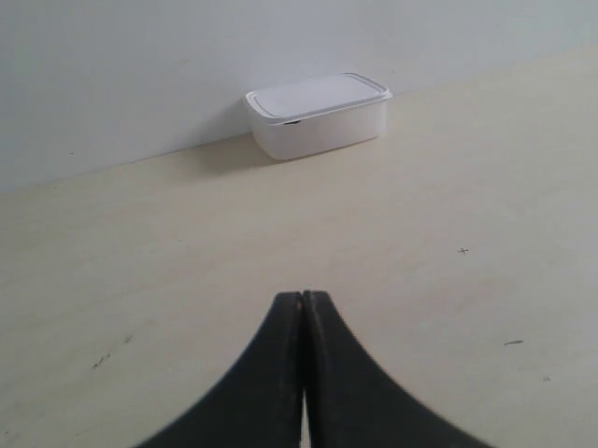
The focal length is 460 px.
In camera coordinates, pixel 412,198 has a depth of 50.1 centimetres.
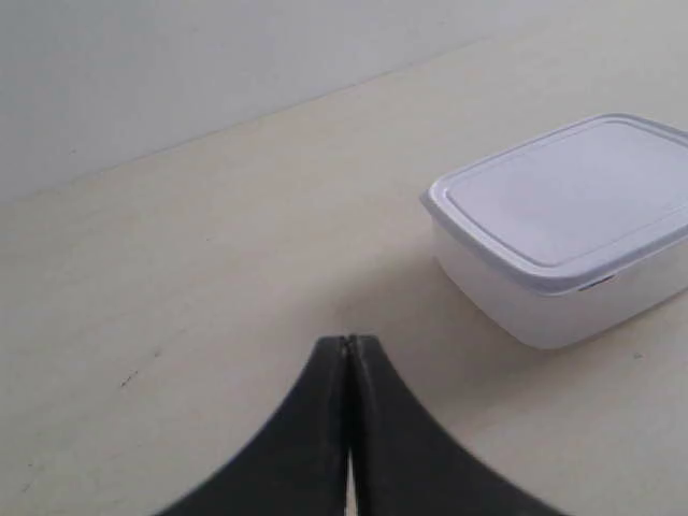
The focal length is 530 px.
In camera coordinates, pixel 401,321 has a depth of 35.4 centimetres.
